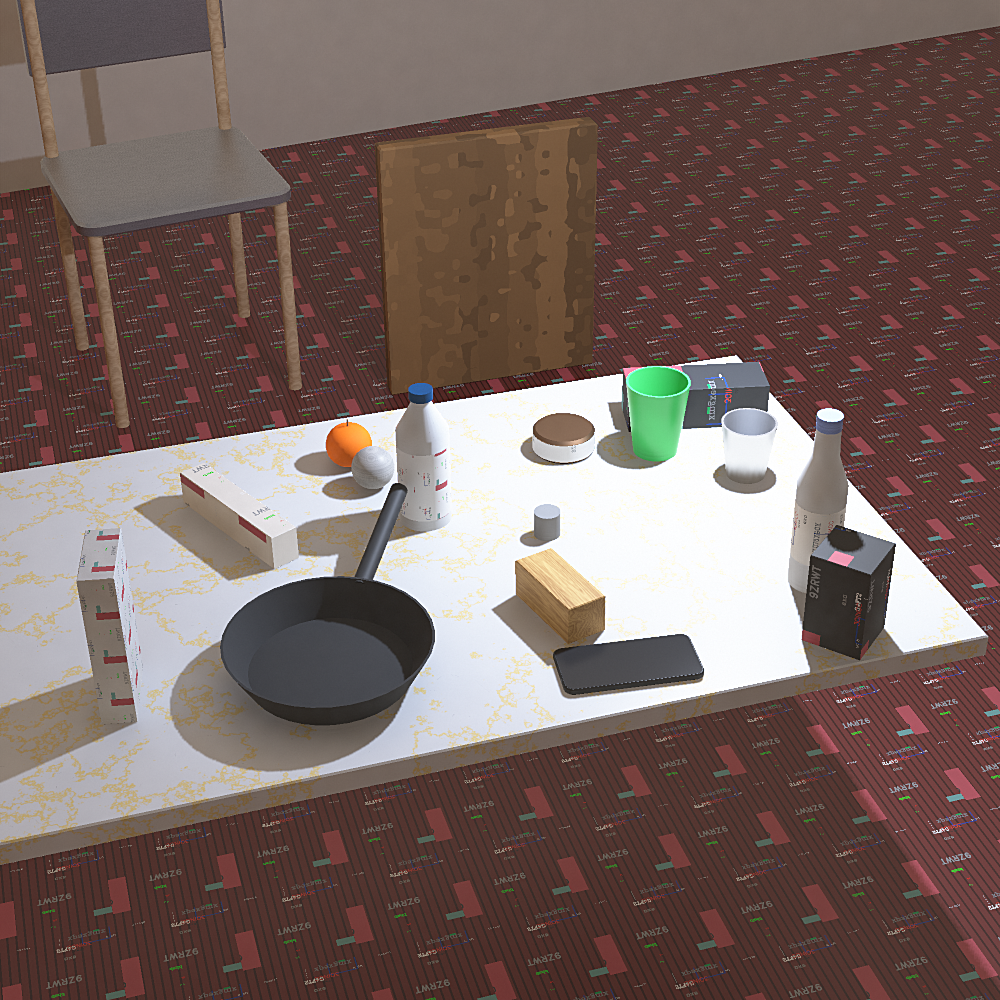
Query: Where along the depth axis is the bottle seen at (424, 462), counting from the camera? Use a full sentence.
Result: The range from the camera to the bottle seen at (424, 462) is 2.12 m.
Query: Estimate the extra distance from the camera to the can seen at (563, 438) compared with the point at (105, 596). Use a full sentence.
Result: Compared with the point at (105, 596), the can seen at (563, 438) is farther from the lens by 0.52 m.
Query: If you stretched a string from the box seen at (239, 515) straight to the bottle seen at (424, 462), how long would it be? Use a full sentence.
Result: In the real scene, the box seen at (239, 515) and the bottle seen at (424, 462) are separated by 0.24 m, point to point.
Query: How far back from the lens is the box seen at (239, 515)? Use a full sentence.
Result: The distance between the lens and the box seen at (239, 515) is 2.13 m.
